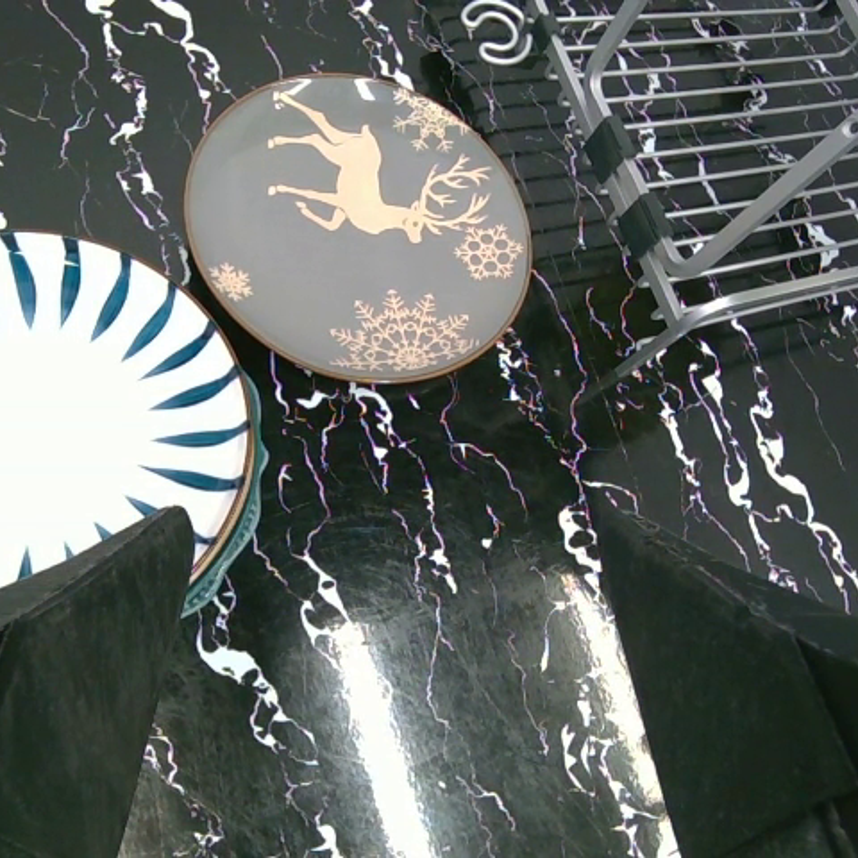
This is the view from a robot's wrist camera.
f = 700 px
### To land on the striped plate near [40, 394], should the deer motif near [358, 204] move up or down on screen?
Down.

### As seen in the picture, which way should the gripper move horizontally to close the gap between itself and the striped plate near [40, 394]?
Left.

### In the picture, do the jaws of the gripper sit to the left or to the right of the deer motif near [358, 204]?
Right.

